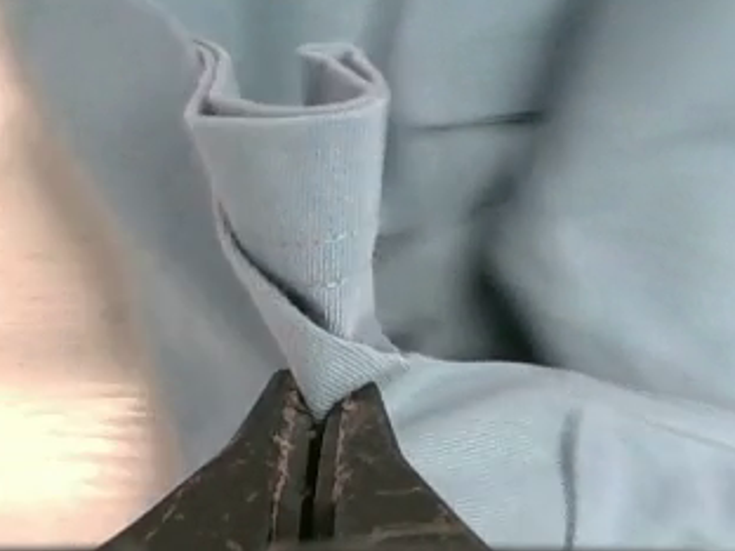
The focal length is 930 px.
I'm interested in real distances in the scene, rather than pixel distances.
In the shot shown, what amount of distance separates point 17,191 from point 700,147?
0.198m

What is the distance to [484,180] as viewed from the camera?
26.7 centimetres

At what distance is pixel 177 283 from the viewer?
0.233 m

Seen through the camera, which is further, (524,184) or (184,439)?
(524,184)

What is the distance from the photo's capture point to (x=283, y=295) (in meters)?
0.150

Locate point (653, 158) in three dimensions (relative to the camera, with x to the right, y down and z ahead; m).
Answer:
(0.087, -0.035, 0.281)

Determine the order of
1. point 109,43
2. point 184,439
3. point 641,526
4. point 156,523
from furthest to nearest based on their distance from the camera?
1. point 641,526
2. point 184,439
3. point 109,43
4. point 156,523

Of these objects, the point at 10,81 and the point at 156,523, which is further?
the point at 10,81

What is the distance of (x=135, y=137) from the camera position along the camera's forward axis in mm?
224

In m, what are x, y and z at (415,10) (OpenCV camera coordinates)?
(0.013, -0.071, 0.251)

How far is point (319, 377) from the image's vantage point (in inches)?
5.39

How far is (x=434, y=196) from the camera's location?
262 mm

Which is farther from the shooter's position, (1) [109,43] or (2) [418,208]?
(2) [418,208]

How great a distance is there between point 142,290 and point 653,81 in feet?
0.525

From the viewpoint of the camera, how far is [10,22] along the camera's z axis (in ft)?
0.722

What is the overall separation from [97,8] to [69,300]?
7.2 centimetres

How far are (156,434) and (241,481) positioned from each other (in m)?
0.154

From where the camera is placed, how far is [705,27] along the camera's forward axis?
0.278m

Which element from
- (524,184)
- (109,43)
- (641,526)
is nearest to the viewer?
(109,43)

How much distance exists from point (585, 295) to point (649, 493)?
0.231ft

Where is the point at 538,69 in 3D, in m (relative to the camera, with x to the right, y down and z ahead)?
(0.049, -0.059, 0.266)

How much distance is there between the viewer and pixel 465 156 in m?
0.263

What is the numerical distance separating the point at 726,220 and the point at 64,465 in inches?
8.30
